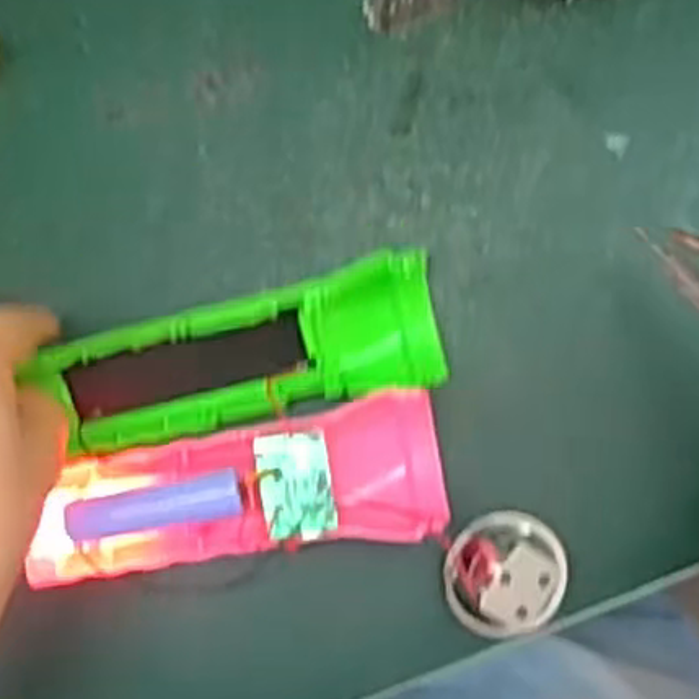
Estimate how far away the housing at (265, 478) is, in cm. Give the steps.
Opposite edges: (42, 512), (443, 461)
Physical span ≈ 14.8 cm
Span in pixels = √((443 − 42)² + (512 − 461)²) = 404 px
Focal length ≈ 1090 px
Depth = focal length × physical span ÷ span in pixels = 1090 × 14.8 ÷ 404 = 39.9 cm
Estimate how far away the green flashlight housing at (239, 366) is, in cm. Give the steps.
Opposite edges: (32, 380), (433, 299)
Physical span ≈ 14.7 cm
Span in pixels = √((433 − 32)² + (380 − 299)²) = 409 px
Depth = focal length × physical span ÷ span in pixels = 1090 × 14.7 ÷ 409 = 39.2 cm
